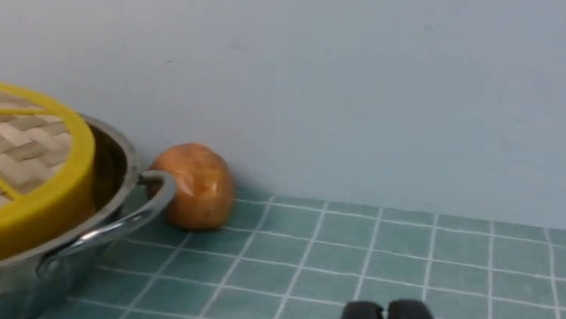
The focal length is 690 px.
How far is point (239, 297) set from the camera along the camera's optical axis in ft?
1.56

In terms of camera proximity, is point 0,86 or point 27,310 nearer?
point 27,310

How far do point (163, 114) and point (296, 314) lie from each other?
23.5 cm

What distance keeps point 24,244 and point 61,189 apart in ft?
0.13

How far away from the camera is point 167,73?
23.32 inches

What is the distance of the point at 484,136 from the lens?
21.08 inches

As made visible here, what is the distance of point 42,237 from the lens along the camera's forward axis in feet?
1.43

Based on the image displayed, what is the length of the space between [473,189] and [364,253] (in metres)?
0.11

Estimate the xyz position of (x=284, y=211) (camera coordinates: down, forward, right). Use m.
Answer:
(0.043, 0.586, 0.001)

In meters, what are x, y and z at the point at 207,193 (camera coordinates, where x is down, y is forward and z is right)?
(0.025, 0.530, -0.056)

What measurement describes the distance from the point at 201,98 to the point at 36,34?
14.6 cm

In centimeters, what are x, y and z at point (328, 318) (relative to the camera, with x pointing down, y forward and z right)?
(10.4, 45.3, 2.9)

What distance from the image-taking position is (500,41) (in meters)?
0.50

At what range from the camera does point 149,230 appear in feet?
1.84

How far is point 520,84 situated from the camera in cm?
50.8

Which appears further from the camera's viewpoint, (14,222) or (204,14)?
(204,14)

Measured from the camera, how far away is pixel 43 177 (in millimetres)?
453

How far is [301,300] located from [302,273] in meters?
0.03

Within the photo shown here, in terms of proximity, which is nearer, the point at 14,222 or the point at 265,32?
the point at 14,222

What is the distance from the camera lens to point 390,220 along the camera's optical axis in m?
0.57

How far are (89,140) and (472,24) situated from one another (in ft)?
0.93
